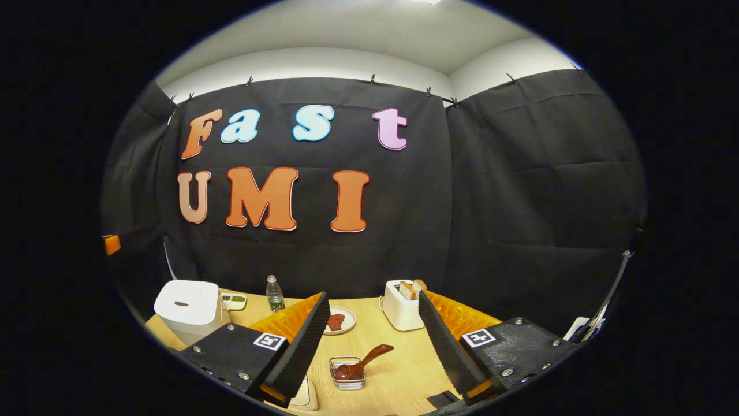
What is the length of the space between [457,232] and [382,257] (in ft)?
1.367

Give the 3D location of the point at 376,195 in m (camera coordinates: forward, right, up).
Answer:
(0.855, 0.020, 0.091)

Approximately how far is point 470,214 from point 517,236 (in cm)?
28.5

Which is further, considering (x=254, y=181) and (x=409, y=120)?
(x=409, y=120)

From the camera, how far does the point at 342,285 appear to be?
32.55 inches

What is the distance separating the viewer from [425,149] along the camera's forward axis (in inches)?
35.90

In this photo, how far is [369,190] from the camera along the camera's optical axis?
847 millimetres

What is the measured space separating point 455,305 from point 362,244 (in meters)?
0.759

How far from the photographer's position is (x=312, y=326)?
0.092 meters

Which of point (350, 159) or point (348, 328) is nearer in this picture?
point (348, 328)

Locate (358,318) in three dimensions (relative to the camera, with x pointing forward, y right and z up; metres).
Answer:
(0.606, -0.051, -0.466)

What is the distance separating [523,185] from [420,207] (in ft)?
1.728

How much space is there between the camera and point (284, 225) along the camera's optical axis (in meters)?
0.750

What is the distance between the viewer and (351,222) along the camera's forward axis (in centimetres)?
83.1

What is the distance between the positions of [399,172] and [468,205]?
1.311 ft

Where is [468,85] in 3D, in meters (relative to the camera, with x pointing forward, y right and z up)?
(1.217, 0.955, 1.418)

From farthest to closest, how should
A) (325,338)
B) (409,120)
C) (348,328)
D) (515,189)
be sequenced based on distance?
1. (409,120)
2. (515,189)
3. (348,328)
4. (325,338)

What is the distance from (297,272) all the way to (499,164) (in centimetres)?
110.6

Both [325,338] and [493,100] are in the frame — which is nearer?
[325,338]

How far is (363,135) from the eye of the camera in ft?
2.714

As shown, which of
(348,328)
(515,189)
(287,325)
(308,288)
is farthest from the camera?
(308,288)

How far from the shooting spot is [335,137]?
79.3cm

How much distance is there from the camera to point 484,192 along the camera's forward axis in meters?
0.768
